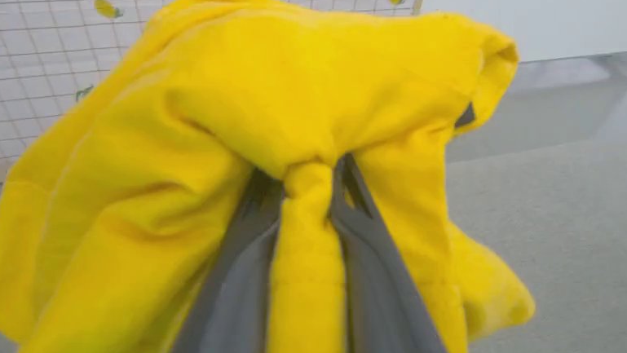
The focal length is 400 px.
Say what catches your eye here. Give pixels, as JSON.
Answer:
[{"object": "garment", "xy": [260, 122]}]

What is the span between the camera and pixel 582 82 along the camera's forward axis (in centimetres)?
148.5

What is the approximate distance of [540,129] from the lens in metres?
1.278

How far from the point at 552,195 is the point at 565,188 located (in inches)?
1.14

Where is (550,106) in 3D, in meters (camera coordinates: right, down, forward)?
(0.806, -0.240, 1.365)

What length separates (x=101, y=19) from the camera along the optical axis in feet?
2.227

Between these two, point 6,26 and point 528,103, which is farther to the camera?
point 528,103

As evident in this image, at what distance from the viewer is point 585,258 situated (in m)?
0.454

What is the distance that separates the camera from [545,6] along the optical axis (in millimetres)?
1208

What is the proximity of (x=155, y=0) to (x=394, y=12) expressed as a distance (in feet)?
1.643

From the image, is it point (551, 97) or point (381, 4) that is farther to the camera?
point (551, 97)

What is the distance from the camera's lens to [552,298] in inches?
16.32

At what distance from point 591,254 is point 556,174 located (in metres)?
0.139

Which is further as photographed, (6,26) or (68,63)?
(68,63)

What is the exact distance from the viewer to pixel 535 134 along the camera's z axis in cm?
125.8

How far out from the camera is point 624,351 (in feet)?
1.257

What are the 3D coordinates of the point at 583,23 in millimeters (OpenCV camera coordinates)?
(907, -514, 1313)

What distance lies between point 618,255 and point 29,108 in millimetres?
992
